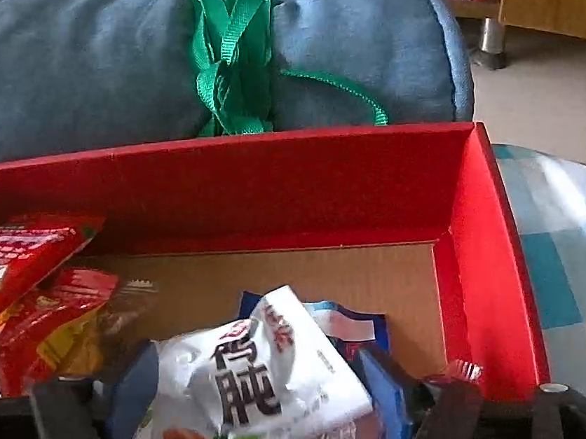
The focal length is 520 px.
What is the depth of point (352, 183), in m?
0.238
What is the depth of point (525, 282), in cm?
15.7
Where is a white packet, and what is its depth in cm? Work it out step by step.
Location: (258, 400)
Edge pixels: (151, 437), (342, 358)
Span in the image = sqrt((342 - 151)^2 + (437 - 358)^2) = 207 px
True span: about 5.5 cm
Distance from the camera = focal length * true span / span in the image = 520 * 5.5 / 207 = 13.8 cm
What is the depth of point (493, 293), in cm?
18.6
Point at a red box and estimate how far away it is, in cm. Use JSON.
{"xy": [414, 182], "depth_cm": 23.4}
